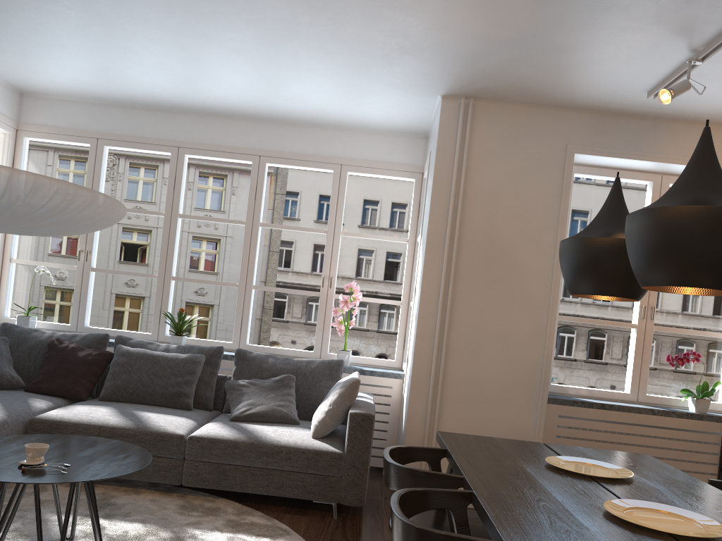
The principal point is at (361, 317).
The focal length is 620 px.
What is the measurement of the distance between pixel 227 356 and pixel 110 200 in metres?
2.23

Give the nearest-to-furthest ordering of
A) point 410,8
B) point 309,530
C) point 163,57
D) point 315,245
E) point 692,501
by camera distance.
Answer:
point 692,501, point 410,8, point 309,530, point 163,57, point 315,245

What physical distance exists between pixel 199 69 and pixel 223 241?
189ft

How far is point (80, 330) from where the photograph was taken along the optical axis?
5.25 m

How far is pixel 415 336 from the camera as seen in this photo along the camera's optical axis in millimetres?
4283

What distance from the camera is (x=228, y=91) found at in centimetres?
467

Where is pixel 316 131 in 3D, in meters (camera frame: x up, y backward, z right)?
(1.56, -5.24, -0.37)

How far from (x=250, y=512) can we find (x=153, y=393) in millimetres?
1229

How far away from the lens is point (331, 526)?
3588mm

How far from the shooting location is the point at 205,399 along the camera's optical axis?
14.8 feet

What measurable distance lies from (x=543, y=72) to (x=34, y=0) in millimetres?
2947

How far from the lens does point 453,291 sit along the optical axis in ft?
14.0

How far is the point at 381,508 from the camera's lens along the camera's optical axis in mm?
4027

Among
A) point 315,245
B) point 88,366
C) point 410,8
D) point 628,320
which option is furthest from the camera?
point 315,245

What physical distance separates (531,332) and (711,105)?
1.81 m

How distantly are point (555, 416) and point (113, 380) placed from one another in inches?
122

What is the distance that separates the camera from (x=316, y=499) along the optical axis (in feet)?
12.2

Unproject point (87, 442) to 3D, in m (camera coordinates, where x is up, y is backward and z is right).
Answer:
(-0.60, -3.00, -1.32)

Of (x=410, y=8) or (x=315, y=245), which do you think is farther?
(x=315, y=245)

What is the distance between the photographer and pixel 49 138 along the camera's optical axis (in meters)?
5.26

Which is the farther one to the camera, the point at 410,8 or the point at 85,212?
the point at 410,8

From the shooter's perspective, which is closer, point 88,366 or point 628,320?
point 88,366

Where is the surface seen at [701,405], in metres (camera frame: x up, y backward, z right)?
(-0.61, -4.31, 2.35)
